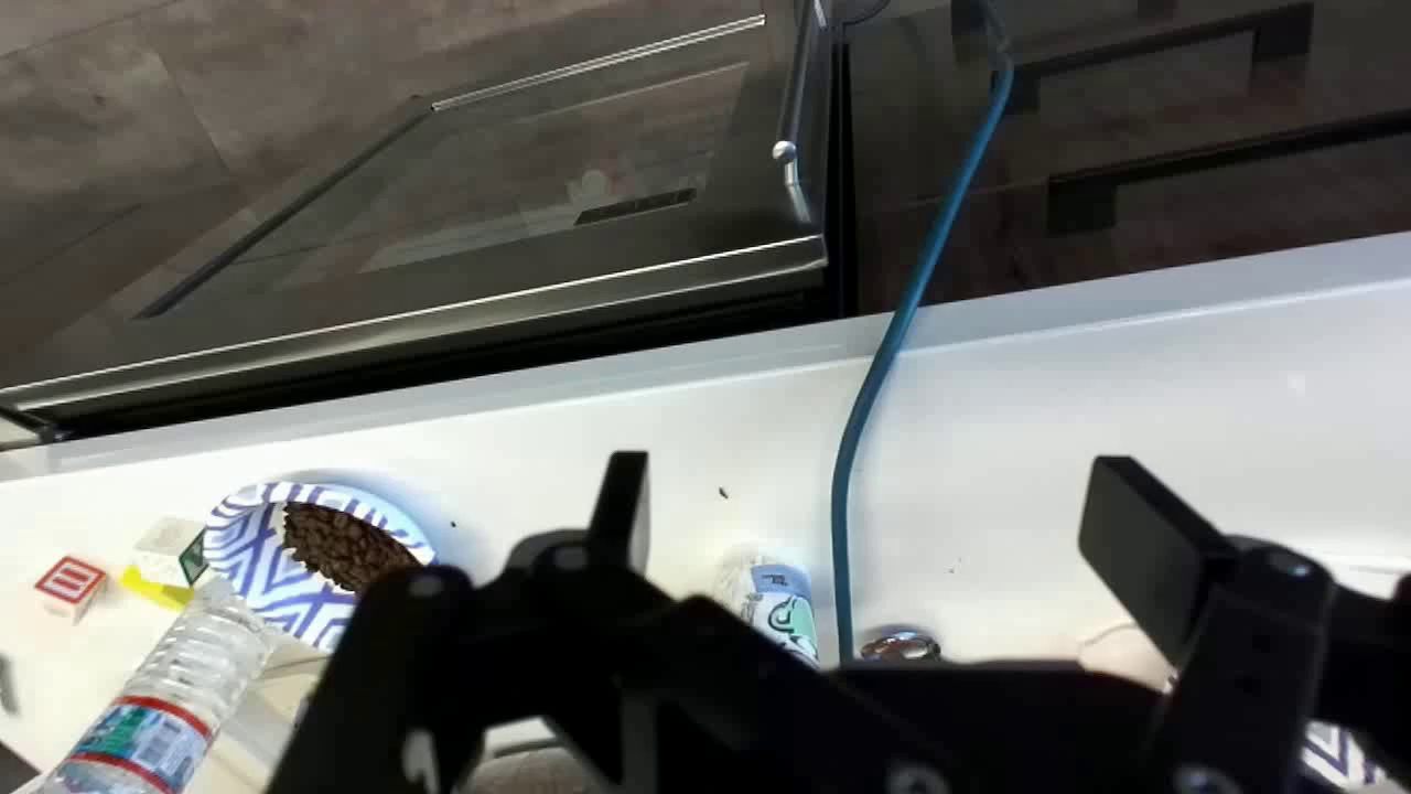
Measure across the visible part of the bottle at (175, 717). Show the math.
Physical size ≈ 6.3 cm
Edge pixels: (128, 680), (211, 747)
Apparent size = √((211 − 128)² + (747 − 680)²) = 107 px
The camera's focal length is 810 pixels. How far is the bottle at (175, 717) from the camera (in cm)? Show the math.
Distance from the camera = focal length × physical size ÷ apparent size = 810 × 6.3 ÷ 107 = 47.7 cm
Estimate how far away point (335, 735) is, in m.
0.083
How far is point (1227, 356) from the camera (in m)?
0.357
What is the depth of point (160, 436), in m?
0.504
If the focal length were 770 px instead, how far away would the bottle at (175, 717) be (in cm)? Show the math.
Distance from the camera = focal length × physical size ÷ apparent size = 770 × 6.3 ÷ 107 = 45.3 cm
